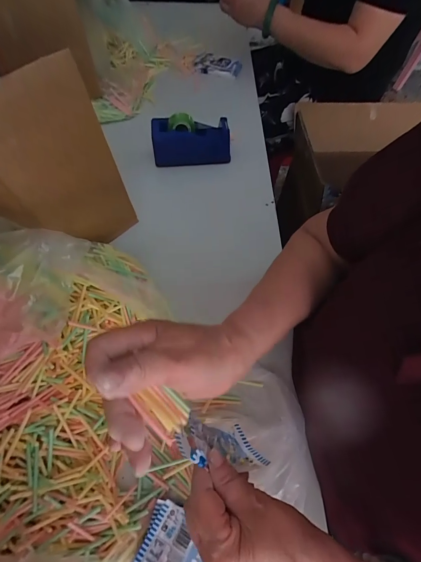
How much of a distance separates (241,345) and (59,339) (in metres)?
0.238

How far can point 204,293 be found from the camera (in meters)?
0.757

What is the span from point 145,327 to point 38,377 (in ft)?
0.648

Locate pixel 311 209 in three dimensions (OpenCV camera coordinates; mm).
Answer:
(291, -206, 865)

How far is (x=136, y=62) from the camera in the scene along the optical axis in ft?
2.404

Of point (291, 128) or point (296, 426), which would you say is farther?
point (291, 128)

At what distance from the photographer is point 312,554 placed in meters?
0.211

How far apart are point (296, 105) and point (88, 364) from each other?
834 mm

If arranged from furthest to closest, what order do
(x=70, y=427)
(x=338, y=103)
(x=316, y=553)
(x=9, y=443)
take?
1. (x=338, y=103)
2. (x=70, y=427)
3. (x=9, y=443)
4. (x=316, y=553)

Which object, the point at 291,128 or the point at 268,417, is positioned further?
the point at 291,128

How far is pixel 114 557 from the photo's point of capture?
294 millimetres

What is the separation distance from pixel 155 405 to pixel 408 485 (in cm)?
18.7

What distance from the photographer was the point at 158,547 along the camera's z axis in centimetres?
29.9

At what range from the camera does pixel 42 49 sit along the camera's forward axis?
547 mm

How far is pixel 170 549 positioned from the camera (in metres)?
0.300

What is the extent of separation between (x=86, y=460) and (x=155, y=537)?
0.108 metres

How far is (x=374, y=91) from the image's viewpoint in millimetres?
797

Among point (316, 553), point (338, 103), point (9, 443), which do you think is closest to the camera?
point (316, 553)

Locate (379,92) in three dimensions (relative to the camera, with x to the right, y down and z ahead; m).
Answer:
(0.456, -0.508, 0.808)

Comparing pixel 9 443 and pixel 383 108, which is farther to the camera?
pixel 383 108

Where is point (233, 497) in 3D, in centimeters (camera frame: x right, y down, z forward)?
(1.8, 17.2, 23.8)

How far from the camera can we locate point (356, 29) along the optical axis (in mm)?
652

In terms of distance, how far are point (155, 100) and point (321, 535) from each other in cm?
82.5
